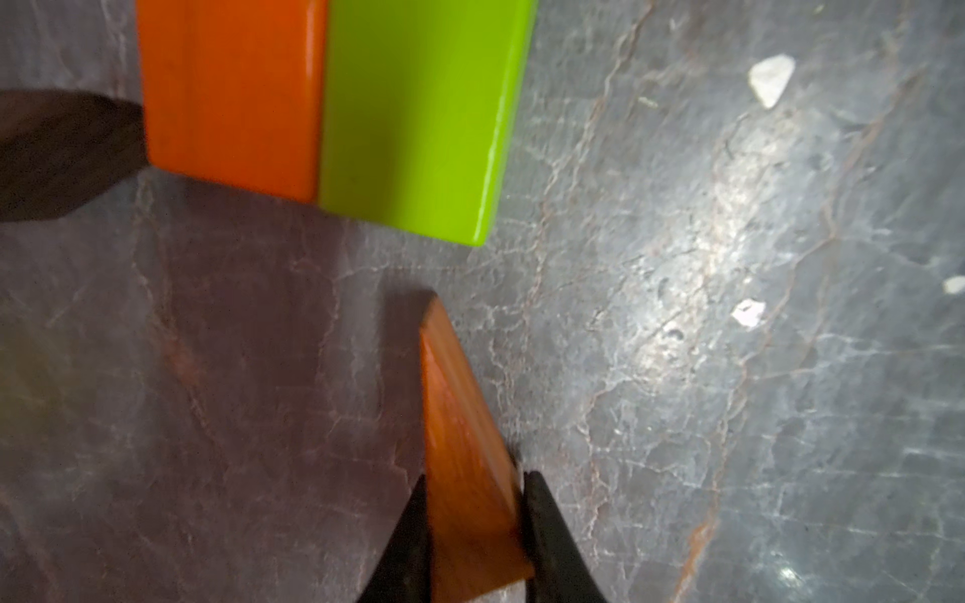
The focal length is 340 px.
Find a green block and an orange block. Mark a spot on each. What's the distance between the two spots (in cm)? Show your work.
Green block: pixel (423, 61), depth ≈ 5.0 cm
Orange block: pixel (232, 57), depth ≈ 5.2 cm
Gap in the image plane ≈ 3.0 cm
Depth gap = 5.2 - 5.0 = 0.2 cm
Straight-line distance = sqrt(gap in the image plane^2 + depth gap^2) = sqrt(3.0^2 + 0.2^2) = 3.0 cm
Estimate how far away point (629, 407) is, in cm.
9.4
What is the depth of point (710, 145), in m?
0.07
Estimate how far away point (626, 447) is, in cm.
9.8
